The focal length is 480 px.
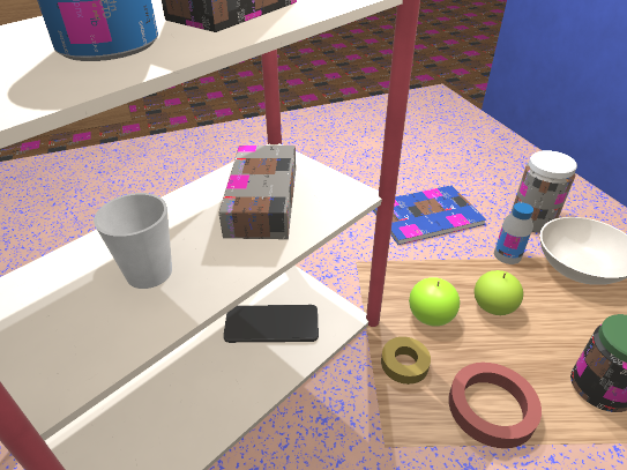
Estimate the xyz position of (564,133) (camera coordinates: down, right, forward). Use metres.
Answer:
(-0.268, 0.658, 1.296)

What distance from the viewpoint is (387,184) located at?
1.881ft

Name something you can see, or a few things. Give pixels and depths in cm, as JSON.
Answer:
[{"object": "box", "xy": [259, 193], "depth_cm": 53.5}, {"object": "bottle", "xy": [514, 235], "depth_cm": 80.9}, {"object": "jar", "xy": [619, 363], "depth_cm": 58.1}]

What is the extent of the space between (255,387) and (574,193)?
30.36 inches

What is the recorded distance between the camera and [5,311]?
1.476 feet

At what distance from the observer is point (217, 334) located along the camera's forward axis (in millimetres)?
717

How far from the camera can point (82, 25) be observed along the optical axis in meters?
0.303

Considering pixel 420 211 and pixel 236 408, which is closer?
pixel 236 408

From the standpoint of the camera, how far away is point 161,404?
0.627 m

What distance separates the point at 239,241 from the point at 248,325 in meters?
0.232

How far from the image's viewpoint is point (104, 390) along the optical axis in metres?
0.384

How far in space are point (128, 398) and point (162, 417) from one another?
5.8 cm

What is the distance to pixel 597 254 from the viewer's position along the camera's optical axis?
0.854 metres

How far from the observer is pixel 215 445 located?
58.5 cm

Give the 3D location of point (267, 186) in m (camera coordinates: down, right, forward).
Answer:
(-0.055, -0.054, 0.545)

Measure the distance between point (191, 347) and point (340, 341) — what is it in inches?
8.67

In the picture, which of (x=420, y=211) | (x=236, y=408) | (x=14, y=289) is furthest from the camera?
(x=420, y=211)
